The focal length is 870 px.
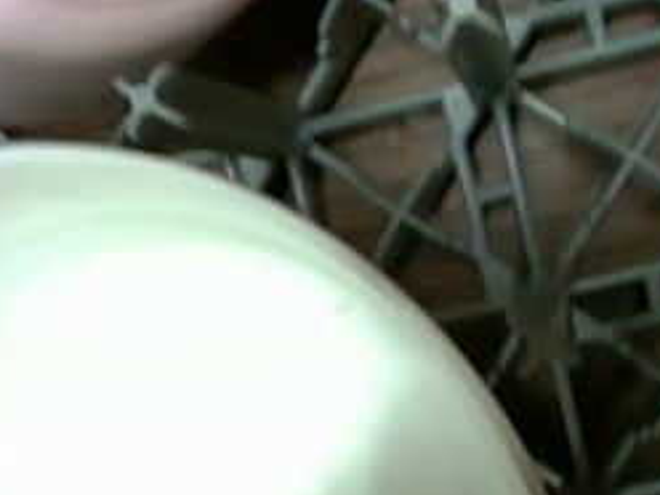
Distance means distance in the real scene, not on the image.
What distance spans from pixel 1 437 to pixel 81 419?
0.041ft

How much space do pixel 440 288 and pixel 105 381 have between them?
3.98 inches

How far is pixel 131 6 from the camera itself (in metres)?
0.145

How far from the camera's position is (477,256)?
204mm

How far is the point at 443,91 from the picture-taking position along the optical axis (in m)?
0.204

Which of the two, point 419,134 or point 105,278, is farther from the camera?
point 419,134

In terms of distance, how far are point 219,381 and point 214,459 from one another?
12 millimetres

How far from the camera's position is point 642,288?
0.195 metres

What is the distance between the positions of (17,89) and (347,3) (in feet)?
0.272

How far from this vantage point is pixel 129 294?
12.1 centimetres

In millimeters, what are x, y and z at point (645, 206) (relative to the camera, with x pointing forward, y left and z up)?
(194, -73, 10)

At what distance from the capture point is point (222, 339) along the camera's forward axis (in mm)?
121

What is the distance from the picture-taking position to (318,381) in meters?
0.119

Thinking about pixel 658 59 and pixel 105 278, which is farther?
pixel 658 59

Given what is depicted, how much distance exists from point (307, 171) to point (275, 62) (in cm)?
2.8

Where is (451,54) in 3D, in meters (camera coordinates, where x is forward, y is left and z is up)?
(0.186, -0.027, 0.041)

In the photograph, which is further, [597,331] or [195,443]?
[597,331]

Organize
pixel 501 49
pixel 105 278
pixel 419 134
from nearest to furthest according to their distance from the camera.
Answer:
pixel 105 278, pixel 501 49, pixel 419 134

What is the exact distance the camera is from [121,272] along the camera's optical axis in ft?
0.390

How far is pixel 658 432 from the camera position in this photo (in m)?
0.194

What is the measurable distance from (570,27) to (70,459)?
14.2 cm

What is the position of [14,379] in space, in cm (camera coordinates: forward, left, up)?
(12.8, 4.4, -1.9)

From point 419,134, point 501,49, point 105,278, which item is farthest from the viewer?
point 419,134
